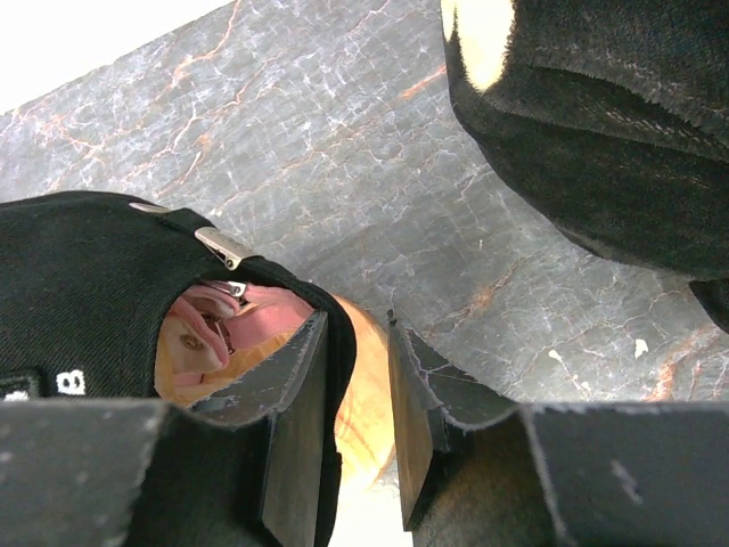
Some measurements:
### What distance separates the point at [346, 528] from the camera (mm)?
Around 298 mm.

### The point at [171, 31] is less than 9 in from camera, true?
Nope.

